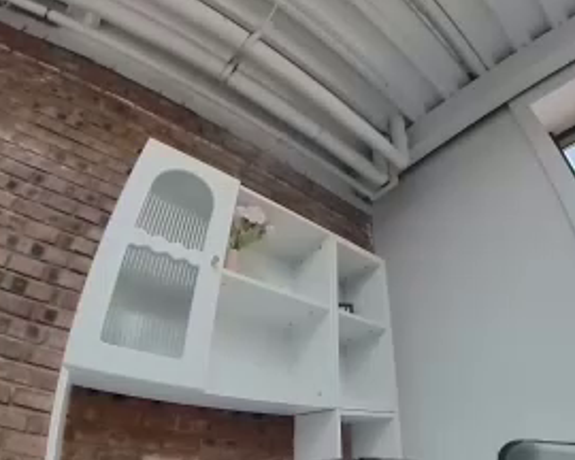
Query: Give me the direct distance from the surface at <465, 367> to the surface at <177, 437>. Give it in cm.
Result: approx. 113.5 cm
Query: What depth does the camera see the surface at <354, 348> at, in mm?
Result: approx. 1264 mm
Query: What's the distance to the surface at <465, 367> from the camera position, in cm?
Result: approx. 112.4 cm
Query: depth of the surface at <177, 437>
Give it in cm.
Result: approx. 87.2 cm
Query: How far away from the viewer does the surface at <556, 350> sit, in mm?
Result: approx. 848 mm
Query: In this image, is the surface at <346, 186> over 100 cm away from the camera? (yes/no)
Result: yes
